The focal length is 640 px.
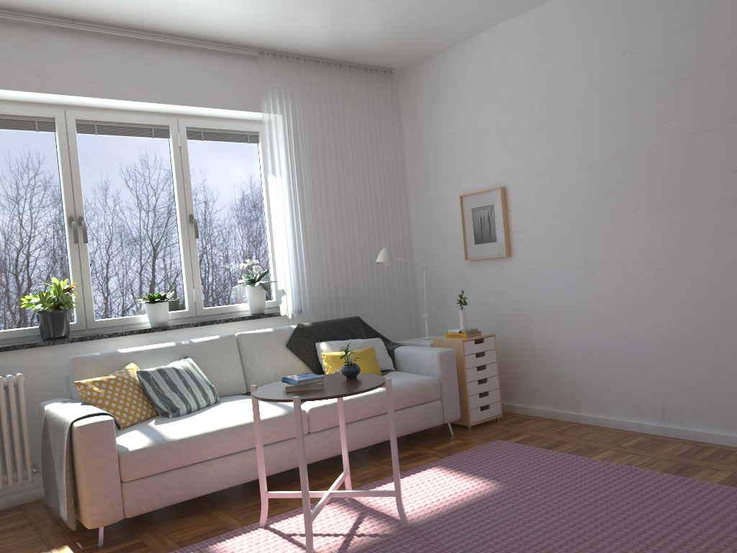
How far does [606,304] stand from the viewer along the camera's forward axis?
13.8ft

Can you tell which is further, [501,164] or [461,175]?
[461,175]

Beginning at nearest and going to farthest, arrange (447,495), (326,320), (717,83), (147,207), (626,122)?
(447,495) < (717,83) < (626,122) < (147,207) < (326,320)

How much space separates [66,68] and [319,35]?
1.71m

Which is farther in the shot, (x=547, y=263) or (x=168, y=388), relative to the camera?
(x=547, y=263)

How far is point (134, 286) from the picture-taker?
176 inches

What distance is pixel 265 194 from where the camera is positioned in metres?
5.07

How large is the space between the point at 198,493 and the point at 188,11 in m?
2.90

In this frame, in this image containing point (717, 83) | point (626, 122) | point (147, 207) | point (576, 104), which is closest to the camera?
point (717, 83)

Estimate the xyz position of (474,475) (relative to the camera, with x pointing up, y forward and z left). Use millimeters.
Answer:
(-1031, 3504, -583)

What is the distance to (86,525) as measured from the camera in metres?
2.95

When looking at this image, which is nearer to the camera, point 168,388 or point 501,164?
point 168,388

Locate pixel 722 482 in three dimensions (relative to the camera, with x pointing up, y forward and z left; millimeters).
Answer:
(-947, 3108, -1723)

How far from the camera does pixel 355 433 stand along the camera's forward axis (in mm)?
3840

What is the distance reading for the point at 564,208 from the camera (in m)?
4.39

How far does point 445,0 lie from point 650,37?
1.30 meters

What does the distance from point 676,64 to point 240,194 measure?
311 centimetres

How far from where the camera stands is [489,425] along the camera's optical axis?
457 cm

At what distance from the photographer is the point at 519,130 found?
4.64 metres

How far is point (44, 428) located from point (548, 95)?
148 inches

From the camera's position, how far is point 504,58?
469 centimetres

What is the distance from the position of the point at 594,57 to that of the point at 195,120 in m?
2.82

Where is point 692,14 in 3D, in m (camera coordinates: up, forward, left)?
(1.55, 3.62, -1.83)
